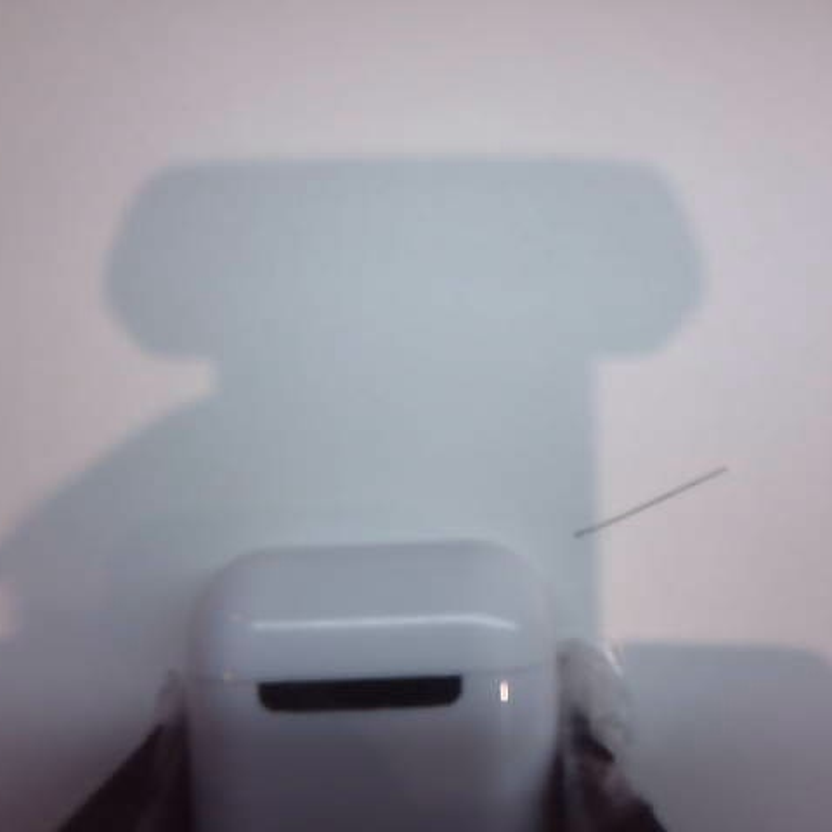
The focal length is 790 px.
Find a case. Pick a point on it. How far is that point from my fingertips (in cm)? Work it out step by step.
Where the fingertips would meet: at (381, 720), depth ≈ 9.6 cm
Case: at (368, 685), depth ≈ 8.4 cm
Ahead = object depth - fingertip depth = 8.4 - 9.6 = -1.2 cm
Right of the fingertips ≈ 0.0 cm
Down from the fingertips ≈ -0.8 cm
Total distance = √(ahead² + right² + down²) = √((-1.2)² + 0.0² + (-0.8)²) = 1.4 cm
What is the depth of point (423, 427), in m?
0.110
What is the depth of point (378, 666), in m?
0.084
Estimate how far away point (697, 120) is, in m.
0.114
